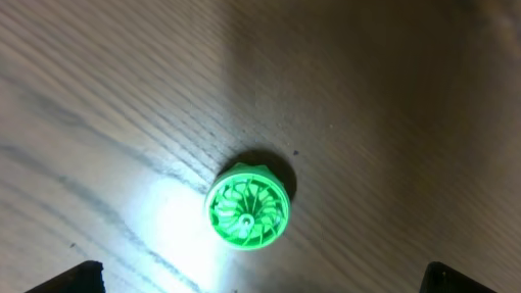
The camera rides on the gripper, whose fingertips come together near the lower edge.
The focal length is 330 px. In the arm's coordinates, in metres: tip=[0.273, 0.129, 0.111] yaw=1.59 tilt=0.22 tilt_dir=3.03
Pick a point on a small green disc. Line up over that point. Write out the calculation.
Small green disc: at (247, 199)
Spot straight below the gripper: (251, 179)
Offset right in the image ≈ -0.001 m
Offset up in the image ≈ -0.013 m
Image right, in the arm's axes = (cos(yaw), sin(yaw)) = (cos(1.59), sin(1.59)) = (-0.019, 1.000)
Image up, in the arm's axes = (-sin(yaw), cos(yaw)) = (-1.000, -0.019)
Move = offset right × image right + offset up × image up = -0.001 × (-0.019, 1.000) + (-0.013) × (-1.000, -0.019) = (0.013, -0.001) m
Goal = tip + move = (0.273, 0.129) + (0.013, -0.001) = (0.286, 0.128) m
Distance to move = √(0.013² + (-0.001)²) = 0.013 m
Lined up before moving (within 0.02 m)? 0.013 < 0.02, so yes
